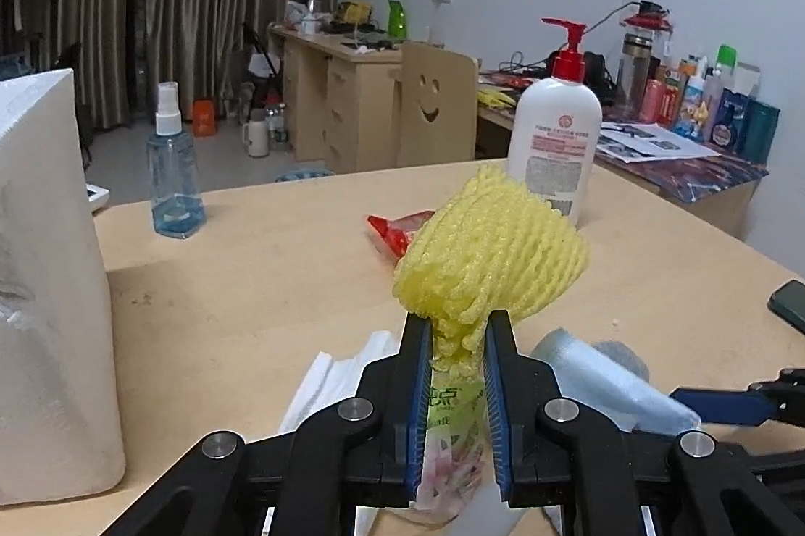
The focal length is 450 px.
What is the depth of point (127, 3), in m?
2.425
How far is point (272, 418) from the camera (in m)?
0.195
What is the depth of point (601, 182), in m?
0.581
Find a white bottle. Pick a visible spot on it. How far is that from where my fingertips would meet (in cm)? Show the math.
Where the fingertips would meet: pixel (455, 324), depth ≈ 13.1 cm
White bottle: pixel (559, 110), depth ≈ 36.9 cm
Ahead = object depth - fingertip depth = 36.9 - 13.1 = 23.8 cm
Right of the fingertips ≈ 8.8 cm
Down from the fingertips ≈ -11.8 cm
Distance = sqrt(ahead^2 + right^2 + down^2) = sqrt(23.8^2 + 8.8^2 + (-11.8)^2) = 28.0 cm
